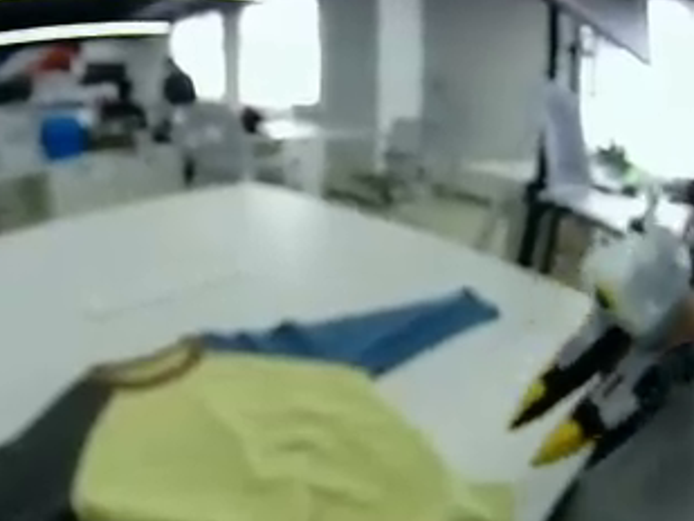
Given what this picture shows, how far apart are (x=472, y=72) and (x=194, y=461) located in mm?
5172

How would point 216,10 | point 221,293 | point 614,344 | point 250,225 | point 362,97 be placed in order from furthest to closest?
point 216,10 → point 362,97 → point 250,225 → point 221,293 → point 614,344

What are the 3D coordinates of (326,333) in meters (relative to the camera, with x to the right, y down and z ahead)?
(-0.025, 0.092, 0.602)

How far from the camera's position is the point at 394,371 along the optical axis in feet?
1.775

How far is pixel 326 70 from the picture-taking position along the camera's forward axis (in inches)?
185.22

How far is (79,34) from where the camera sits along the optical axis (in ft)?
15.901

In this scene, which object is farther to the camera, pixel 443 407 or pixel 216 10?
pixel 216 10

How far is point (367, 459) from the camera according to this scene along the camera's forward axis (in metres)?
0.390

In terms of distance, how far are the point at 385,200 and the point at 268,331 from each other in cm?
359.4

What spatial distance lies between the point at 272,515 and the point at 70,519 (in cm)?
15.8

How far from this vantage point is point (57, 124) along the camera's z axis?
7.234 ft

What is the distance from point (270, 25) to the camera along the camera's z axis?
5.119 metres

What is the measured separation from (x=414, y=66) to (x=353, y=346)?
464.3 cm

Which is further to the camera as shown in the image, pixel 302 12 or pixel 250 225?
pixel 302 12

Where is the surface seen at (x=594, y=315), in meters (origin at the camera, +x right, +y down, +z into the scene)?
(0.217, 0.036, 0.374)

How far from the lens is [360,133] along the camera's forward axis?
13.585 feet

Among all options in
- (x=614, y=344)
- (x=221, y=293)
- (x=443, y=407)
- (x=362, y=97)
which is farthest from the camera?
(x=362, y=97)

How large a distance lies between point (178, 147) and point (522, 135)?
3487mm

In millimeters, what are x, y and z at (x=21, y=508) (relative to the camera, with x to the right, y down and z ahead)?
(-247, 188, 269)

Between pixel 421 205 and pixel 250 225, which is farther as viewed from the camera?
pixel 421 205

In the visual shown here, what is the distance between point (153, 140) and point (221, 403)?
2.575 m

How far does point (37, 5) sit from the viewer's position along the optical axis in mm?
4330

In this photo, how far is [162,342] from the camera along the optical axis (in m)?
0.544
